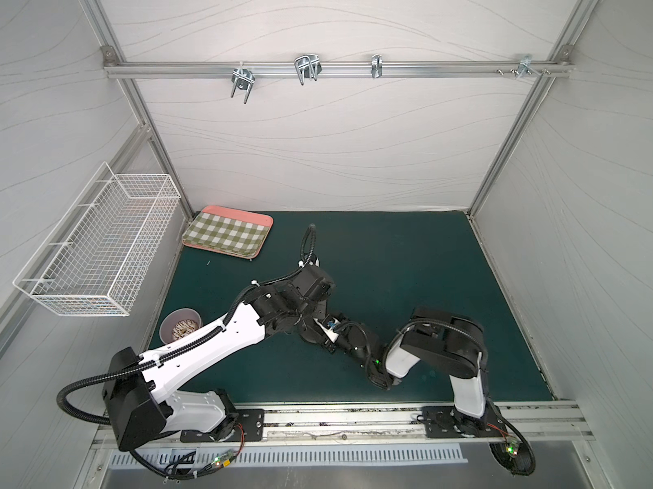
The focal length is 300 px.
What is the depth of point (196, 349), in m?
0.44
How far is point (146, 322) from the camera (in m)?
0.97
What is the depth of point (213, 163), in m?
1.09
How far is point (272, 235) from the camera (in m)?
1.18
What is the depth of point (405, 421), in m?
0.78
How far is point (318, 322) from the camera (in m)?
0.76
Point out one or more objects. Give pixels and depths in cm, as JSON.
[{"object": "pink plastic tray", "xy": [227, 213], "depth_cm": 123.2}, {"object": "green white checkered cloth", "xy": [218, 233], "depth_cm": 116.2}, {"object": "aluminium base rail", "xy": [284, 424], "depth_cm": 76.9}]
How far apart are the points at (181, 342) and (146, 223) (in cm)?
33.8
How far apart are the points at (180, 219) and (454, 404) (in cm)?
113.2
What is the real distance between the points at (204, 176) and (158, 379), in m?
0.86
